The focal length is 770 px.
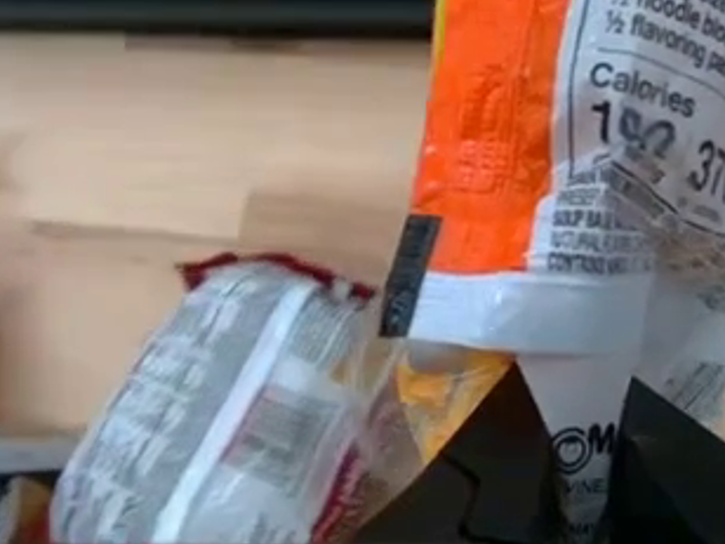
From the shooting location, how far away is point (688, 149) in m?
0.084

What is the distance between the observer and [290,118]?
354 millimetres

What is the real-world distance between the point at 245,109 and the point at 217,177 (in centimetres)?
3.4

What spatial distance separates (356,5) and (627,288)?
0.910ft

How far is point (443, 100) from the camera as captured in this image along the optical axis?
0.090 m

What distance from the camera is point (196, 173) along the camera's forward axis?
1.207 ft

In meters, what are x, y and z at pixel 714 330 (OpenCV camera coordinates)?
(0.051, 0.009, 0.104)

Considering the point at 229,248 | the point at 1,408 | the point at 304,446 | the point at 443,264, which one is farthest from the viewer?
the point at 1,408

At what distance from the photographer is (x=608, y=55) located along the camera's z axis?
0.079 meters

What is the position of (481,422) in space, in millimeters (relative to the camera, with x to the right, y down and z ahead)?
(13, 16, 81)

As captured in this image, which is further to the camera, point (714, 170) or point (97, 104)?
point (97, 104)

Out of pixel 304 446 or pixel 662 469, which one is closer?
pixel 662 469

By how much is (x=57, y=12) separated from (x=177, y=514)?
0.853ft

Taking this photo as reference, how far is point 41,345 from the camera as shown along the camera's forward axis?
38.3 centimetres

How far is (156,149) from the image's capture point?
1.246 ft

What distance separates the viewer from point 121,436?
29.2 cm

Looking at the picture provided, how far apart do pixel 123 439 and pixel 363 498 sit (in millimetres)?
88

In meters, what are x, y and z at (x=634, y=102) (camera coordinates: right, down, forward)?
(0.030, -0.019, 0.080)

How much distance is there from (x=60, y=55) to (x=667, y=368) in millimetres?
389

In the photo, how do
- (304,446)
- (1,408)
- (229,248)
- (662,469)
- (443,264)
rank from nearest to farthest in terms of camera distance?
(662,469), (443,264), (304,446), (229,248), (1,408)

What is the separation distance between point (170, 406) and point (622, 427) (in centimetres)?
23.1

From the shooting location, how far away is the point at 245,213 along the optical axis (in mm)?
353

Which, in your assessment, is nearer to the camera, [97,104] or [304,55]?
[304,55]
